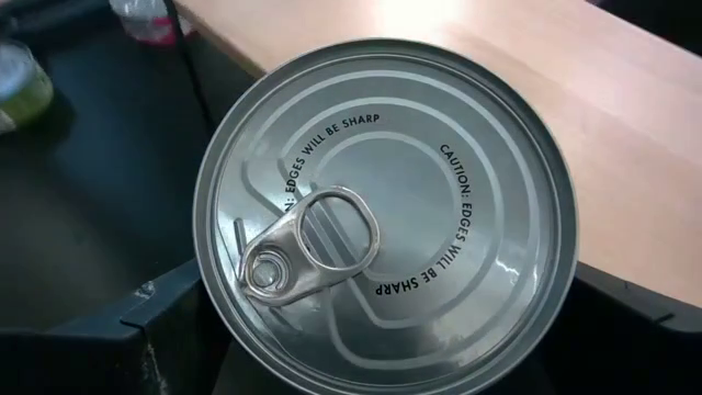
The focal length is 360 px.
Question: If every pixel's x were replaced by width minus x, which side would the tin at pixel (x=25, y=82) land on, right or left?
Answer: right

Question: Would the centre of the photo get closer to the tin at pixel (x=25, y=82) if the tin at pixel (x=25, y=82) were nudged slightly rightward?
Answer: yes

